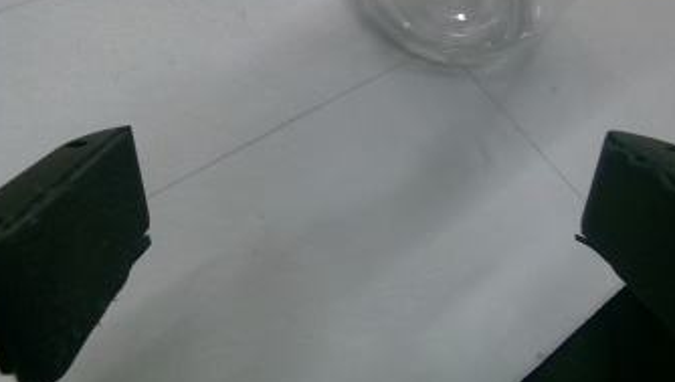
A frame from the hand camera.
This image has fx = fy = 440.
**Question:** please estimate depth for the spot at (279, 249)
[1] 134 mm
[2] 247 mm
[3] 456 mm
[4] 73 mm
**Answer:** [1] 134 mm

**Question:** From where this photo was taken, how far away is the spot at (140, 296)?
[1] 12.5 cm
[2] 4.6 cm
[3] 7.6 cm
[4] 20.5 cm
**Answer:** [1] 12.5 cm

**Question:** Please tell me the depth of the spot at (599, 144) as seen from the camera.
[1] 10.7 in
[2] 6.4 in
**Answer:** [2] 6.4 in

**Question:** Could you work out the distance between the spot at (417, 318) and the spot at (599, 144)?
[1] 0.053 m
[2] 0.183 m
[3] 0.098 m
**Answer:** [3] 0.098 m

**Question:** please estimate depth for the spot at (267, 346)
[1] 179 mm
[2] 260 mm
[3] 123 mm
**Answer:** [3] 123 mm

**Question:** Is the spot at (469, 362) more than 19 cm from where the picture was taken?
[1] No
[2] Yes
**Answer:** [1] No

